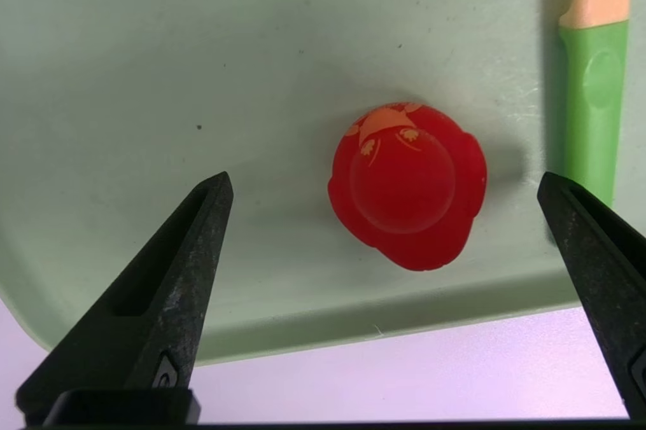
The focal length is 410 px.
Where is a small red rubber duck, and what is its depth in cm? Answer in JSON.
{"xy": [407, 185], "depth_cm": 10.1}
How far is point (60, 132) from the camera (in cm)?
13.7
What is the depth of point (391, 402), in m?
0.184
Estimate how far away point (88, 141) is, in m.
0.138
